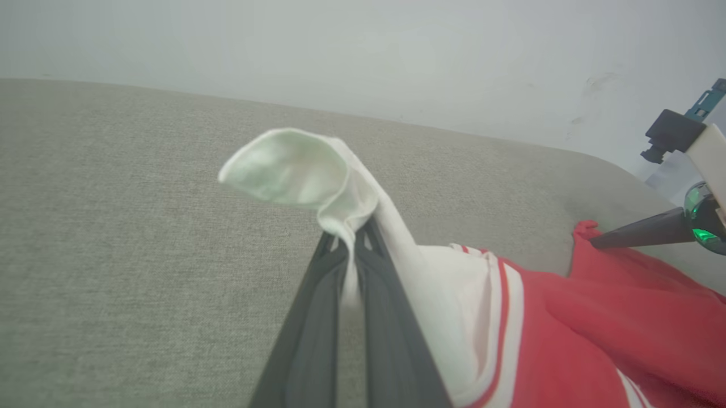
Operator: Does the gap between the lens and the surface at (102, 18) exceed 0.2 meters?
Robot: yep
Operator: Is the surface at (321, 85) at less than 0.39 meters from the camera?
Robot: nope
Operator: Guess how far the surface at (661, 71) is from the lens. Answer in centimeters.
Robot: I'd say 65.0 centimeters.
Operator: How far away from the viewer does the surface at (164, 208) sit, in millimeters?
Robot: Roughly 179 millimeters from the viewpoint.
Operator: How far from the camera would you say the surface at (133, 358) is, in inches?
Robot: Depth: 4.6 inches.
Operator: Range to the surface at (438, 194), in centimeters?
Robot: Close to 26.4 centimeters.
